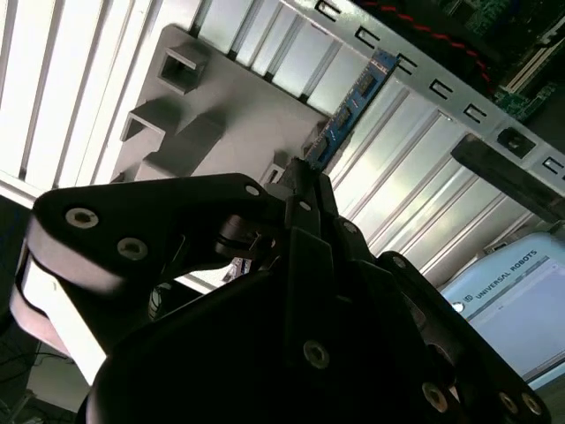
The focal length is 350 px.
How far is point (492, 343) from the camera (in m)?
0.458
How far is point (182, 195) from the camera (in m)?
0.097
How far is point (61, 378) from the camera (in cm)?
180.3
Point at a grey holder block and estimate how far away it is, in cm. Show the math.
Position in the image: (183, 65)
Opposite edges: (163, 60), (201, 75)
Size in the image = √((201 - 163)² + (75 - 60)²) = 41 px
Actual size ≈ 3.7 cm
Distance from the camera = focal length × actual size / size in the image = 350 × 3.7 / 41 = 31.6 cm
